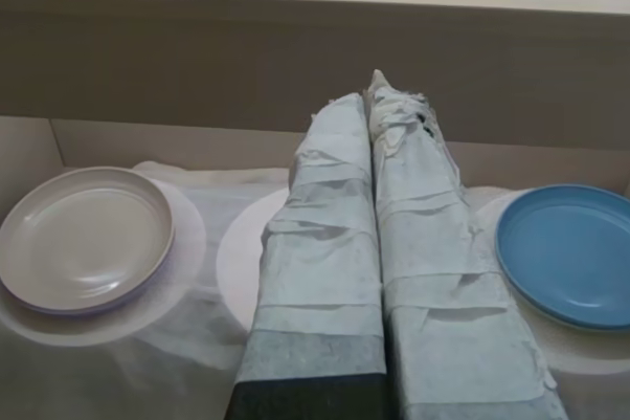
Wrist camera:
So in this shot, is the blue plate at <590, 256> right or left of the cream plate at <88, 229>? -> Right.
Would the gripper, opening to 0.09 metres, be wide enough for the cream plate at <88, 229>? Return a boolean. -> False
